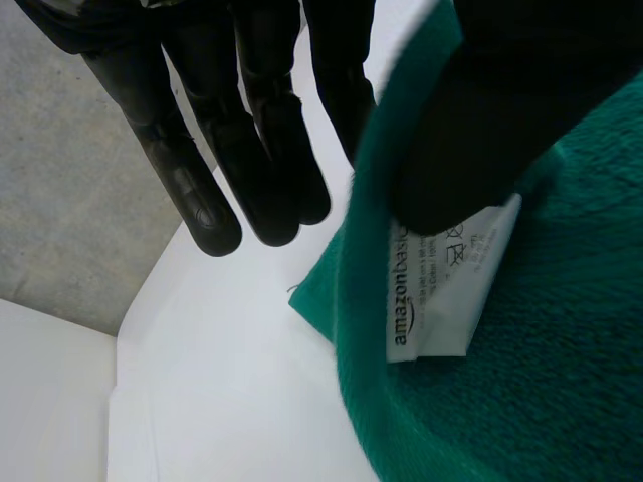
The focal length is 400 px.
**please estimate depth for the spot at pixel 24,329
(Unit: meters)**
0.475 m.

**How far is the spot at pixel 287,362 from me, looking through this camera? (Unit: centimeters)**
22.8 cm.

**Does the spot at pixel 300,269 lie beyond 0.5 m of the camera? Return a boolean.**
False

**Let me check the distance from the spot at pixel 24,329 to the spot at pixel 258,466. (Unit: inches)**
16.8 in.

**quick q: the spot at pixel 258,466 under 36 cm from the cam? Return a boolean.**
True

